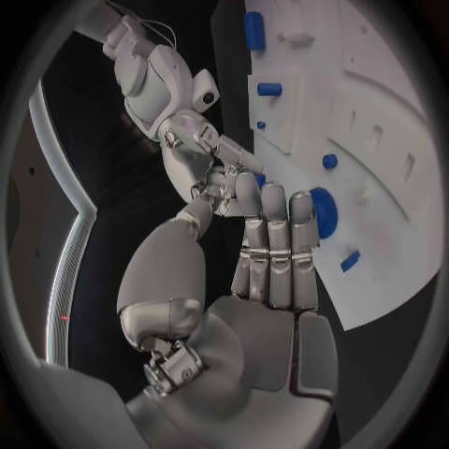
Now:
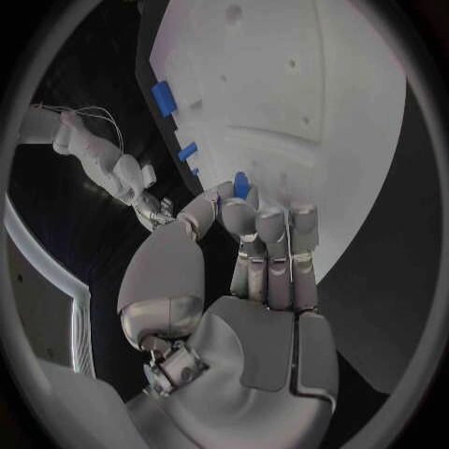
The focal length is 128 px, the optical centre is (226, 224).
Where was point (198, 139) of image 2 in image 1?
[287, 83]
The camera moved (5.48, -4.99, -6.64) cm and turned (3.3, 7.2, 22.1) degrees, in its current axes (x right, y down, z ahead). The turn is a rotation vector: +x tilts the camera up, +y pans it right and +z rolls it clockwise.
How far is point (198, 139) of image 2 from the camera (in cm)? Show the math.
In image 1: (287, 83)
Lens distortion: too large to triangulate
Depth ≈ 20.8 cm
